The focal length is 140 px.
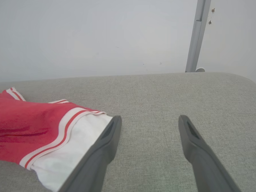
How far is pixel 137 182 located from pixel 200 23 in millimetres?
543

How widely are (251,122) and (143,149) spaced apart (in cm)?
19.8

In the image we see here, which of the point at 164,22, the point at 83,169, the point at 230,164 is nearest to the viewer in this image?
the point at 83,169

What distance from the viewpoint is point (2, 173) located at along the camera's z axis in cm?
19.7

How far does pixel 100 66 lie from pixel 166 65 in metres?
0.25

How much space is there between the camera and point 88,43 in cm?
48.5

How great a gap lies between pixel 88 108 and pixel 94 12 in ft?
1.05

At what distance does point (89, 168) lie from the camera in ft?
0.23

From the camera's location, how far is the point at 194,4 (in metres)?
0.41

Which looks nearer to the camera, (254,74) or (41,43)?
(41,43)

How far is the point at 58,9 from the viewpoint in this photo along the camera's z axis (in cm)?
42.7

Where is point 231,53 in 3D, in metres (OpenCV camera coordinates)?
(0.438, -0.179, 0.547)

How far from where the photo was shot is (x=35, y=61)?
519 mm

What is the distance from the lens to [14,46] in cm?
49.0

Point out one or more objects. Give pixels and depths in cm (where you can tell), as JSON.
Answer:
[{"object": "garment", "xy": [36, 123]}, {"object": "metal post", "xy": [196, 33], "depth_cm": 50.2}]

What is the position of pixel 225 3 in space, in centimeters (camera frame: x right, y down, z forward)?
(33.5, -32.0, 44.1)

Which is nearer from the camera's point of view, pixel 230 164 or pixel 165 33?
pixel 230 164

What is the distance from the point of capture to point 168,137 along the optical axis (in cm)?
21.2
